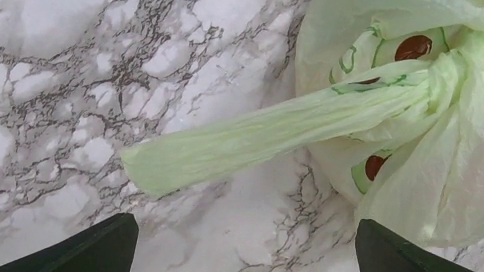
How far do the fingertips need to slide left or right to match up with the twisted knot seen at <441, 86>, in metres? Right by 0.099m
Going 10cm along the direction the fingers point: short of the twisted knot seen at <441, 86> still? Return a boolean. False
